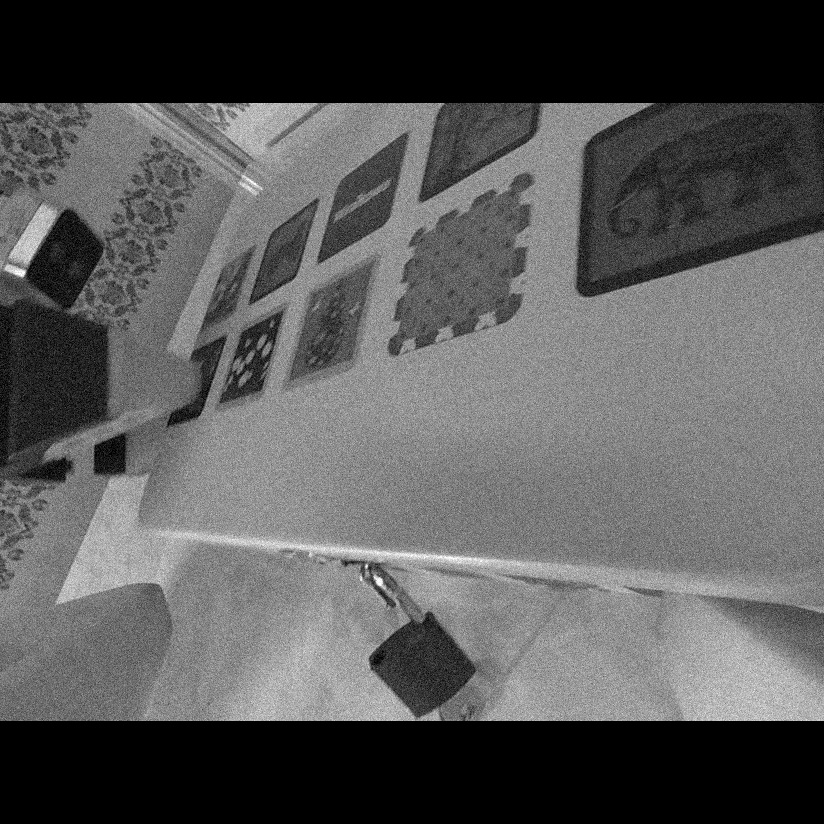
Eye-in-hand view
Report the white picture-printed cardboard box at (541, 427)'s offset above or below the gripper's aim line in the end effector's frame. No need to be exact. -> That's 33 mm up, gripper frame.
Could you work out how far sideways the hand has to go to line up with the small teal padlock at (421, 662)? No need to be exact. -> Maybe 2 mm right.
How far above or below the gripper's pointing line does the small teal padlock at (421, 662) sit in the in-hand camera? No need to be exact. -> Move 55 mm down.
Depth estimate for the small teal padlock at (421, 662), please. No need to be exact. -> It's roughly 146 mm from the lens.
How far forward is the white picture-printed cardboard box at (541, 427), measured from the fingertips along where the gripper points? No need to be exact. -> The white picture-printed cardboard box at (541, 427) is 9 mm ahead.
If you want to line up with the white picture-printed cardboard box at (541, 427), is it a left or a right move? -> Right, judging by the image.
